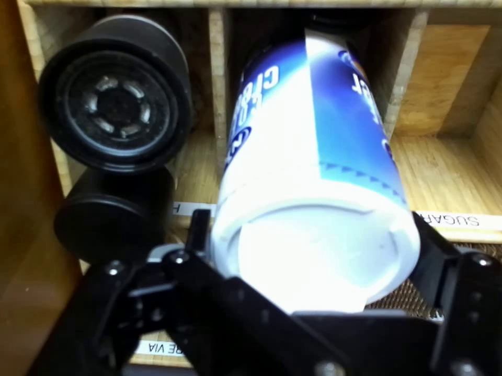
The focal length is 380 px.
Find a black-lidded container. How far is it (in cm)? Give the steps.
Location: (114, 81)
Endpoints: (39, 102), (189, 88)
Size in pixels = √((189 - 39)² + (102 - 88)²) = 151 px
Real size ≈ 6.0 cm
Depth = focal length · real size / size in pixels = 380 · 6.0 / 151 = 15.1 cm
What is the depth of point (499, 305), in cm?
9.2
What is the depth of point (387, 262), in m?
0.14
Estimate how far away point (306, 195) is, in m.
0.12
